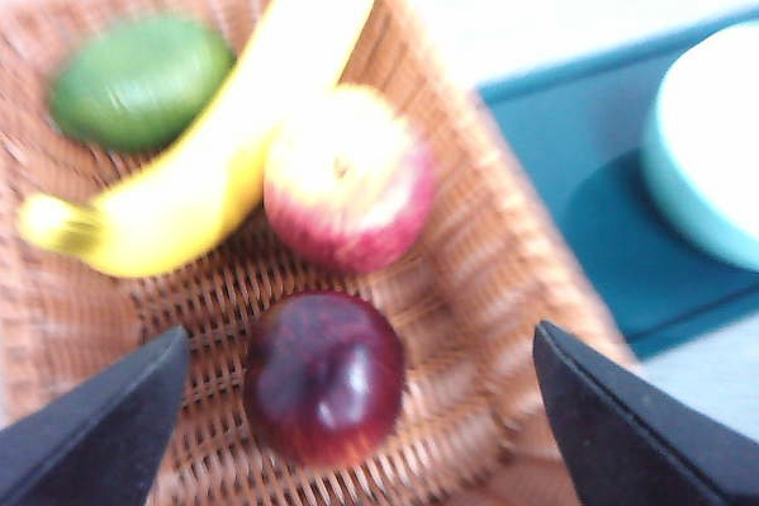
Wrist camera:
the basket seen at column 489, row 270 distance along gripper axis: 10.6 centimeters
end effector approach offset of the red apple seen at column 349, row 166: 10.4 centimeters
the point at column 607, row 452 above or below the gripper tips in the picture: below
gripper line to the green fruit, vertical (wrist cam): 3.0 centimeters up
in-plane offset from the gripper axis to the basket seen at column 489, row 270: 5.1 centimeters right, then 3.8 centimeters down
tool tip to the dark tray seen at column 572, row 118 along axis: 21.5 centimeters
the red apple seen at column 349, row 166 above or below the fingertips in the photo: above
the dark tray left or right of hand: right
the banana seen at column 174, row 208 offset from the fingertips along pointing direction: 10.2 centimeters
